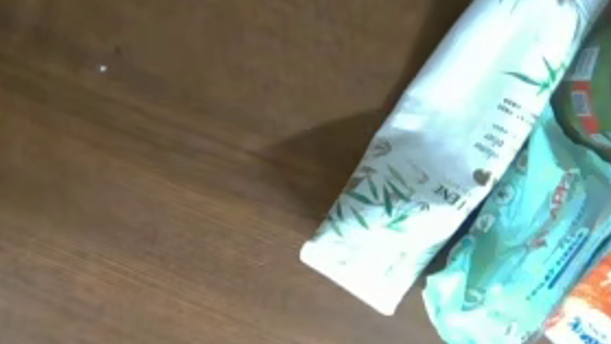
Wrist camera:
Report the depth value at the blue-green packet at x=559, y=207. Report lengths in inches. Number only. 12.9
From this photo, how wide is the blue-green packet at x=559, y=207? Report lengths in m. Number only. 0.057
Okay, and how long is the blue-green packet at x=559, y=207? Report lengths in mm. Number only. 120
